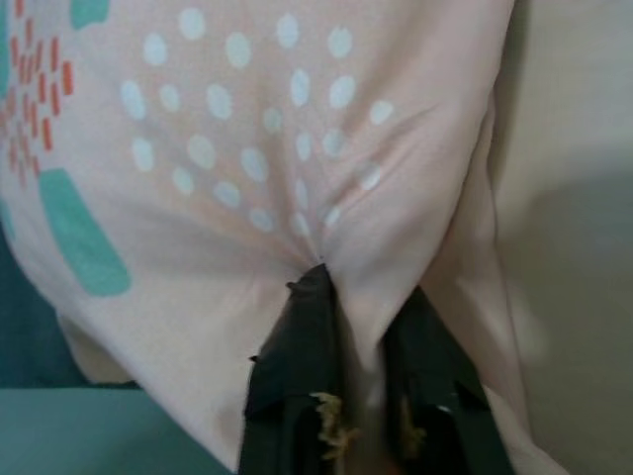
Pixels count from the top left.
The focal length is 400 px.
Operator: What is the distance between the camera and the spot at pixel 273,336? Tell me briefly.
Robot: Somewhere near 7.4 cm.
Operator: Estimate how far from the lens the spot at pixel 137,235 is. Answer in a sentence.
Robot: It's roughly 11.1 cm from the lens.
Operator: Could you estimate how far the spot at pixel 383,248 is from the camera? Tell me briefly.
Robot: Roughly 7.7 cm from the viewpoint.
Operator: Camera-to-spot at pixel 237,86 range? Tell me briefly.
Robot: Looks like 9.0 cm.
